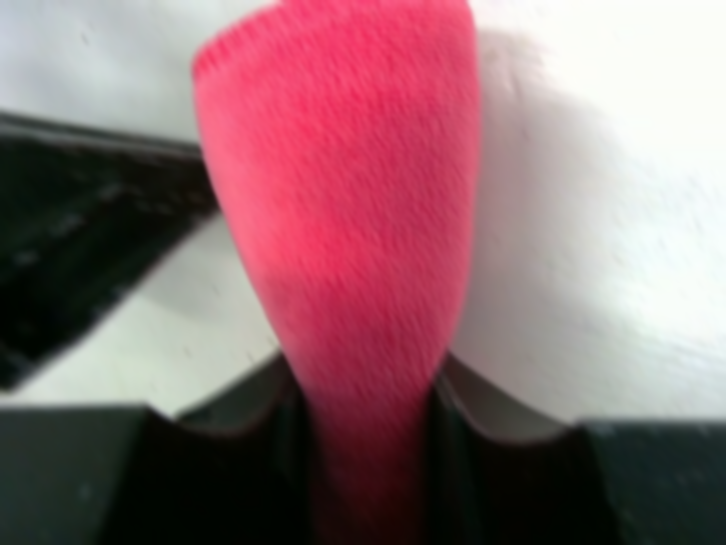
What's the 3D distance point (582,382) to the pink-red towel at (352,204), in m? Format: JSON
{"result_m": 0.106}

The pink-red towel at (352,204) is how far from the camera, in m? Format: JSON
{"result_m": 0.087}

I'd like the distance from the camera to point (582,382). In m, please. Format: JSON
{"result_m": 0.146}

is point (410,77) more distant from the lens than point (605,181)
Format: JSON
{"result": false}

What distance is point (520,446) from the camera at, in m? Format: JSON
{"result_m": 0.042}

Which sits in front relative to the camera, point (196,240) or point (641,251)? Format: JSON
{"result": "point (641,251)"}

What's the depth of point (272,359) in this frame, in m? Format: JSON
{"result_m": 0.107}

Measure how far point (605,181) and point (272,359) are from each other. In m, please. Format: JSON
{"result_m": 0.104}

